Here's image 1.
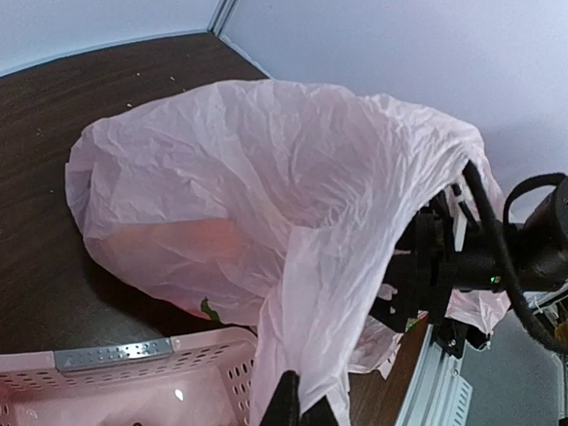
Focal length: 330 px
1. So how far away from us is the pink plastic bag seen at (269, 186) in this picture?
16.5 centimetres
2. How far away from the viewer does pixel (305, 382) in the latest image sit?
7.9 centimetres
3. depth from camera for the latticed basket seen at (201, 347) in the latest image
20.5 centimetres
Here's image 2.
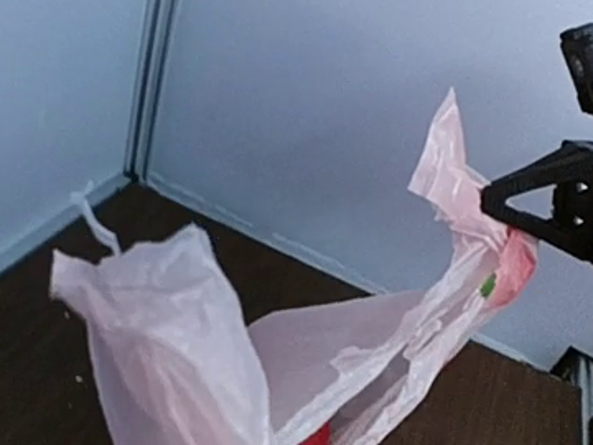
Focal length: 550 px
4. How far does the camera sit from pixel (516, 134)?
62.3 centimetres
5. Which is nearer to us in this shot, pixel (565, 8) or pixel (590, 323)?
Pixel (565, 8)
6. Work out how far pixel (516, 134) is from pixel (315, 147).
25.9 centimetres
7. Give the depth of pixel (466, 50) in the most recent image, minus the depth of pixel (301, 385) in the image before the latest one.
52.4 centimetres
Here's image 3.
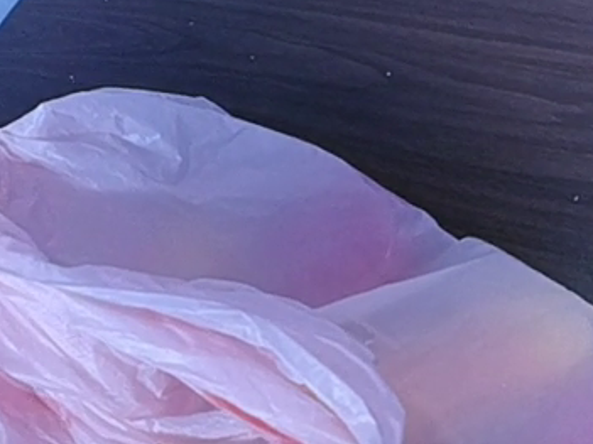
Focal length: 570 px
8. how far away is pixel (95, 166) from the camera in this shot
20.5 centimetres
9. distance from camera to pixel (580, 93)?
29.3 centimetres
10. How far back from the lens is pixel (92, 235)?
20.3 centimetres
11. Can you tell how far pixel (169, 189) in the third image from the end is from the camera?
19.3 centimetres
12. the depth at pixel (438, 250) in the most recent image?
25.9 centimetres
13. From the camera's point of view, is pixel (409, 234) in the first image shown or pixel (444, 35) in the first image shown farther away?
Pixel (444, 35) in the first image shown
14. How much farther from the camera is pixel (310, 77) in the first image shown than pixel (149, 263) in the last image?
45.5 centimetres
